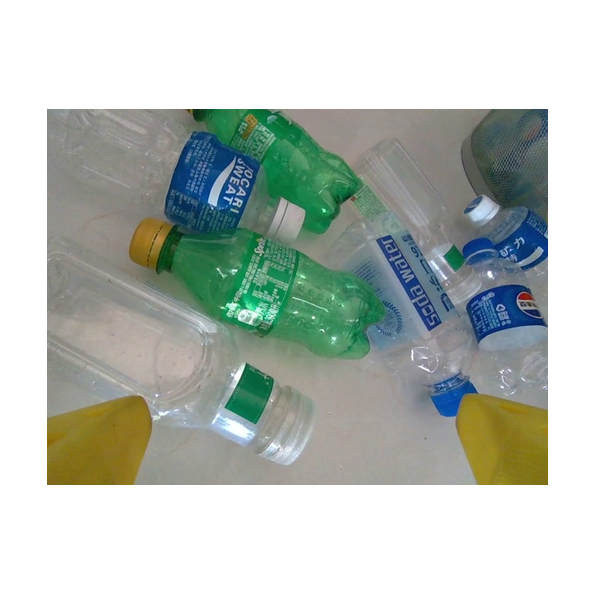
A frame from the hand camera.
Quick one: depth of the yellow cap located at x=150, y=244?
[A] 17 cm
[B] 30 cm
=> [A] 17 cm
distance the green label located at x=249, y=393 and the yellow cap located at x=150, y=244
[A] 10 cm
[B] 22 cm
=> [A] 10 cm
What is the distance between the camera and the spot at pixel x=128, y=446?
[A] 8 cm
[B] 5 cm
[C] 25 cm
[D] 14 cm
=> [A] 8 cm
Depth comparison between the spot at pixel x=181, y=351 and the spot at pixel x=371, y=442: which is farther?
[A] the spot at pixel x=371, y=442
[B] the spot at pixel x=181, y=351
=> [A] the spot at pixel x=371, y=442
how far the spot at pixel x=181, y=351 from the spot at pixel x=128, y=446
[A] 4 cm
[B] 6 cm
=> [B] 6 cm
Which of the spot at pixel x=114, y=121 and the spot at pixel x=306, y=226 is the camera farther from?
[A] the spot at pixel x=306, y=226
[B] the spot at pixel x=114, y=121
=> [A] the spot at pixel x=306, y=226
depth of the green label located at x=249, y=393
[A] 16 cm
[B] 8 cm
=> [A] 16 cm
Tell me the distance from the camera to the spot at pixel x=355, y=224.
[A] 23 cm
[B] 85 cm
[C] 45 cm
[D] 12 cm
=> [A] 23 cm
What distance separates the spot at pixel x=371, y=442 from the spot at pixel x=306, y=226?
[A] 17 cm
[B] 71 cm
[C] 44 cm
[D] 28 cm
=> [A] 17 cm
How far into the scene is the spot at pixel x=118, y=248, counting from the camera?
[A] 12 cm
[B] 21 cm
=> [B] 21 cm
